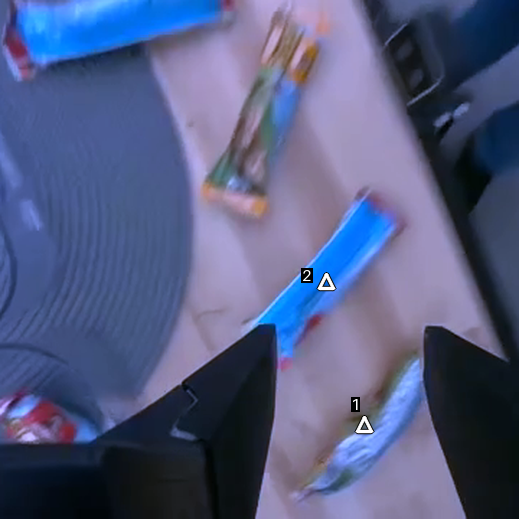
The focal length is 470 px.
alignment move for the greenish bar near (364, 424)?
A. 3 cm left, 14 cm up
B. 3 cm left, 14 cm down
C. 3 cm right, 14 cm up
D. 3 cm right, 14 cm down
D.
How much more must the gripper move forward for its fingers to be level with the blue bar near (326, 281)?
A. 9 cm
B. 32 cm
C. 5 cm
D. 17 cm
D.
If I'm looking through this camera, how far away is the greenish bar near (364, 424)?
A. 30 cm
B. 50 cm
A.
